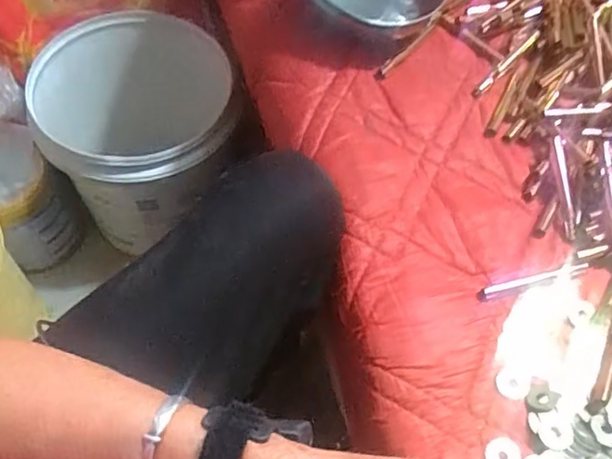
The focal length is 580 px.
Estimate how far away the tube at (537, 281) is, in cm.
45.4
